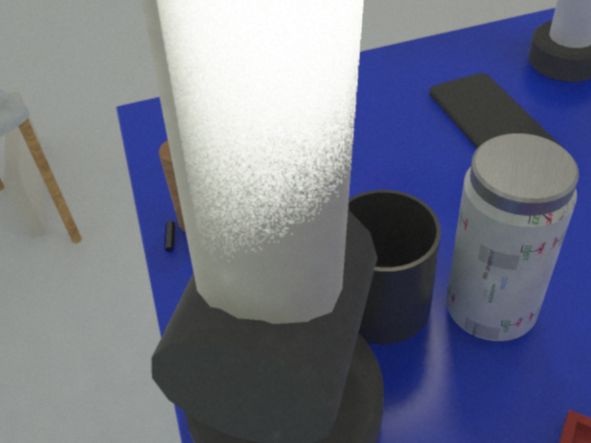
1. farther from camera: the jar near x=509, y=234 or the phone near x=484, y=109?
Looks like the phone.
2. How far does the camera sit from pixel x=570, y=13?
Approximately 68.4 cm.
3. What's the distance to pixel x=8, y=207 from the camera position?
The depth is 201.7 cm.
4. Which sits further from the lens, pixel x=450, y=57 or pixel x=287, y=220?
Pixel x=450, y=57 is the more distant one.
5. What's the range from the camera to pixel x=429, y=328?
Estimated at 51.5 cm.
6. What is the true 3D distance from the phone near x=484, y=109 to the jar near x=509, y=234?
I get 30.7 cm.
